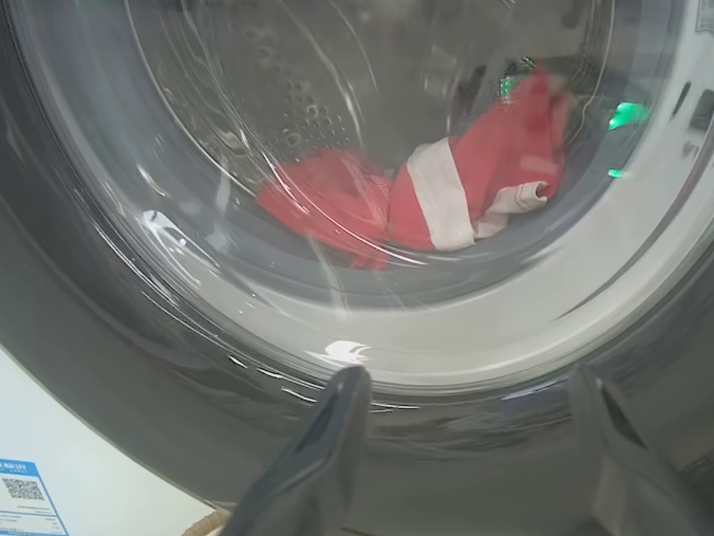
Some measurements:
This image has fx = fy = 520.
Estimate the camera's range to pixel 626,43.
27.8 cm
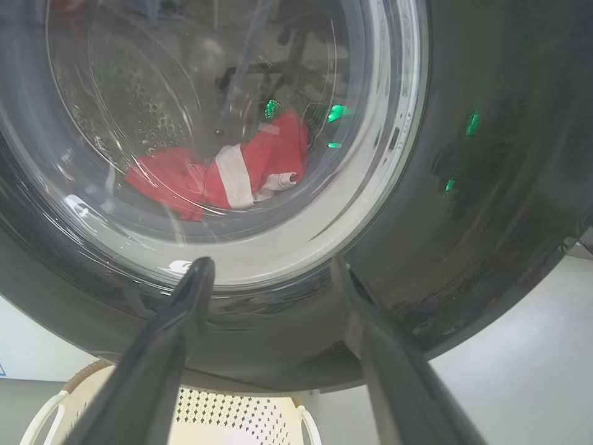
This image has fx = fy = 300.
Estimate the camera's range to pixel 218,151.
38.8 cm
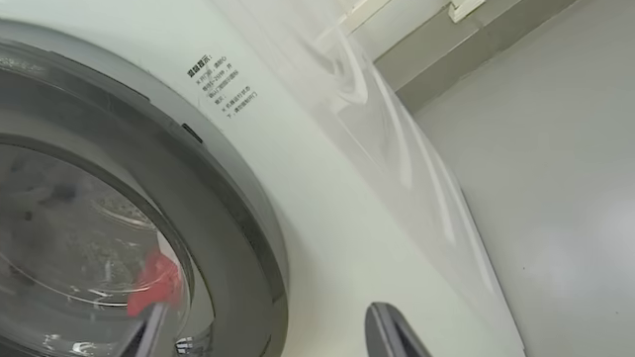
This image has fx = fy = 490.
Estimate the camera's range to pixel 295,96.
39.2 cm
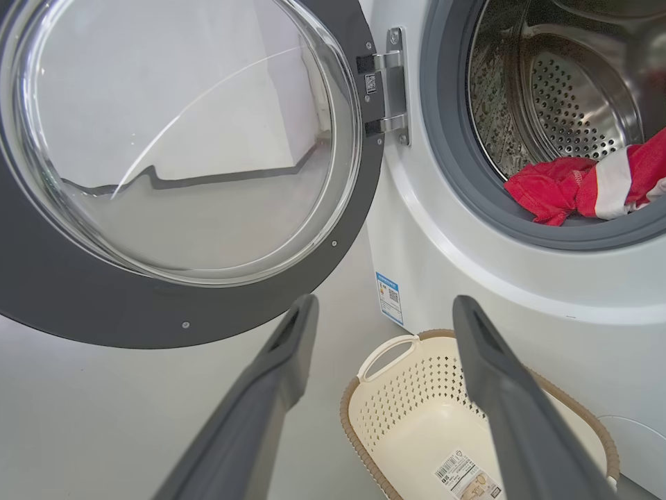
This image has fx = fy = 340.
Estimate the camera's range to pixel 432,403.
56.4 cm
